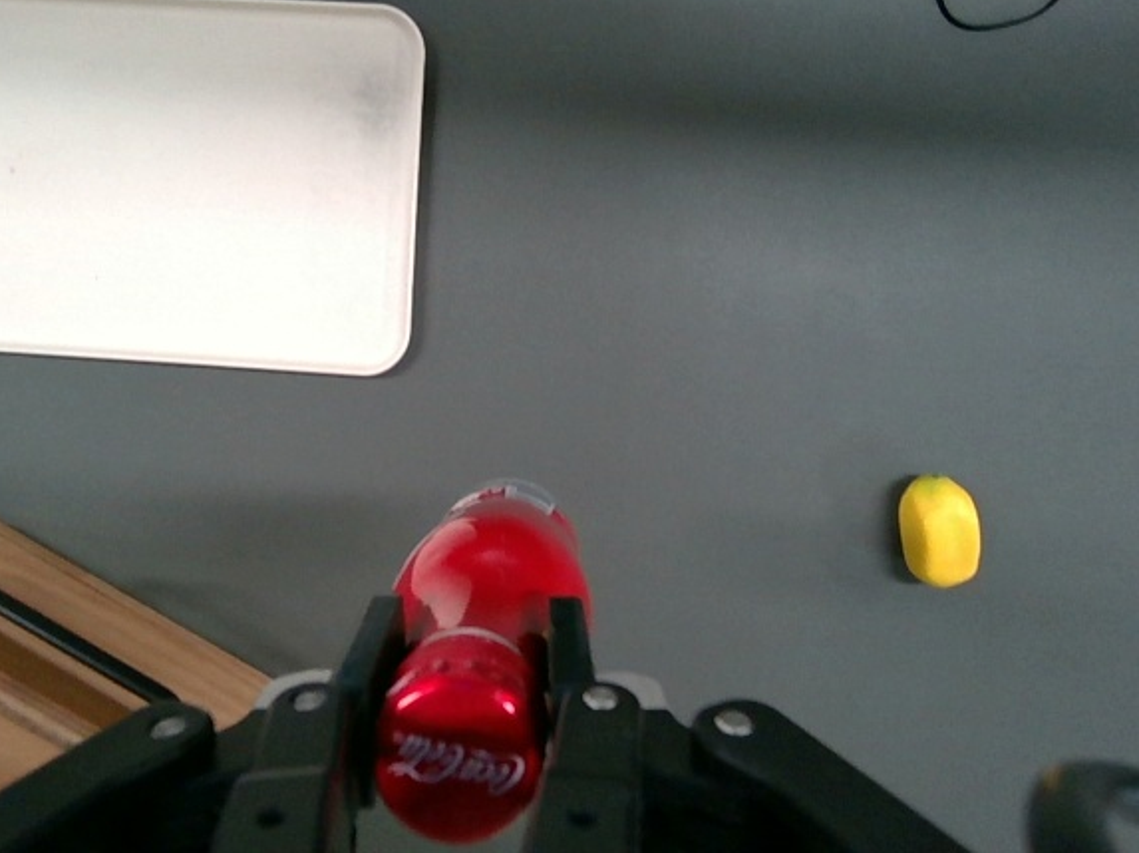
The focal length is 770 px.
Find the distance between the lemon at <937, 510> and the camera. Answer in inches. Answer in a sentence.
Looking through the camera, the lemon at <937, 510> is about 21.2 inches away.
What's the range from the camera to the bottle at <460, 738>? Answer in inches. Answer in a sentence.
The distance from the camera to the bottle at <460, 738> is 4.6 inches.
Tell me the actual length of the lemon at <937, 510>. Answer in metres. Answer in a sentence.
The longest measurement of the lemon at <937, 510> is around 0.079 metres.
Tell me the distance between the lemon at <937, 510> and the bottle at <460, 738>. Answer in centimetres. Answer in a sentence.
The estimated distance from the bottle at <460, 738> to the lemon at <937, 510> is 52.2 centimetres.
